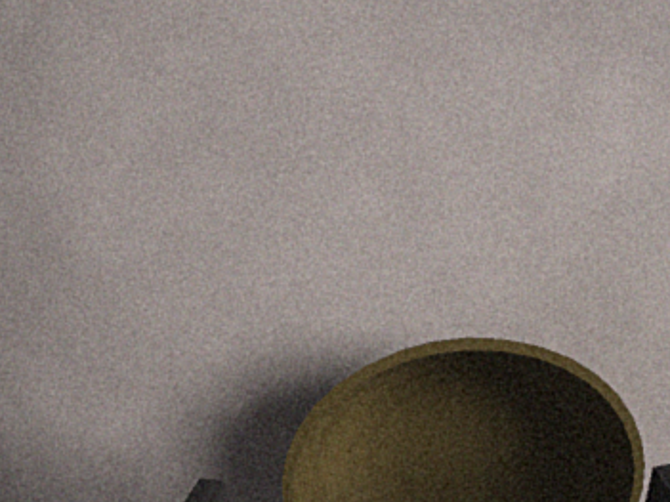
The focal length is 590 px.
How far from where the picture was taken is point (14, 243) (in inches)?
6.72

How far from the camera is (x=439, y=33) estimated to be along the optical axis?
139mm

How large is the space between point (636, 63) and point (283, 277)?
112 millimetres

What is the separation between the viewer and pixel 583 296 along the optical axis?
15.1 cm

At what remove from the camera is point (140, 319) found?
170 millimetres

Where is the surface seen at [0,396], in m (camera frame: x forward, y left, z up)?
(0.187, 0.124, -0.053)

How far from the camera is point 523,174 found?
0.145 meters

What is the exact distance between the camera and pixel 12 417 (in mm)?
189

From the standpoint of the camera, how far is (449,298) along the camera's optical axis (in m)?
0.156

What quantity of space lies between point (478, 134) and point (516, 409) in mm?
78

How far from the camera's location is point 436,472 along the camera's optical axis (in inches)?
6.53

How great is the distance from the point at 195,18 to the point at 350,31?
42mm

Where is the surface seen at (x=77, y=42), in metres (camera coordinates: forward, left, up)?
(0.152, 0.076, 0.059)

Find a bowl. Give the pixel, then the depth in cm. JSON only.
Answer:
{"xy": [464, 466], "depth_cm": 16.4}
